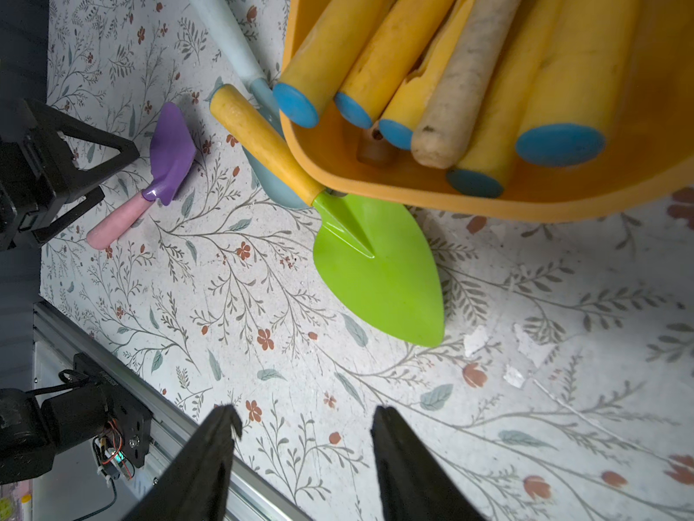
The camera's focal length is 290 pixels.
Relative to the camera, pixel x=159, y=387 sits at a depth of 31.5cm.
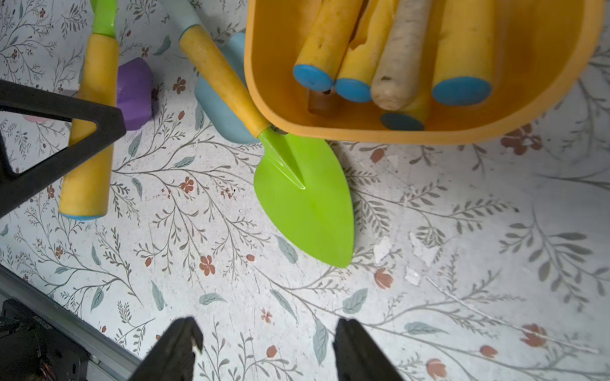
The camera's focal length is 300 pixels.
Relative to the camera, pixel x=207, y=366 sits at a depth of 27.9cm.
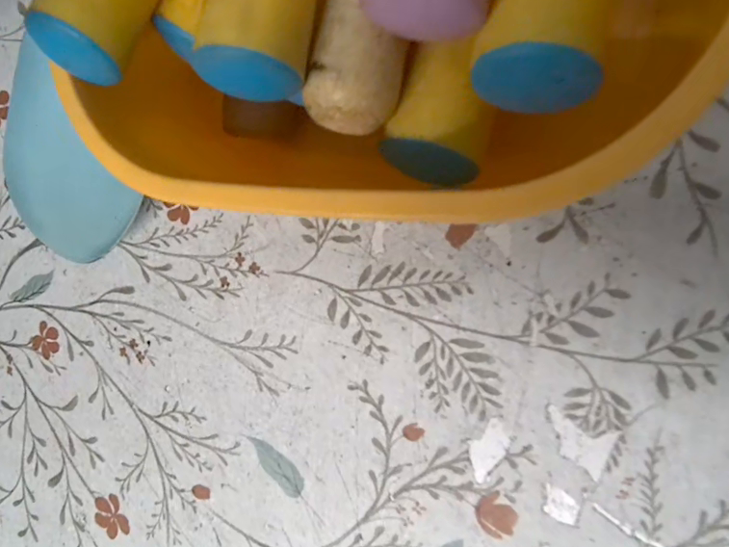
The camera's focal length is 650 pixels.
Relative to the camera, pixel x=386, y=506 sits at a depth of 21.0cm.
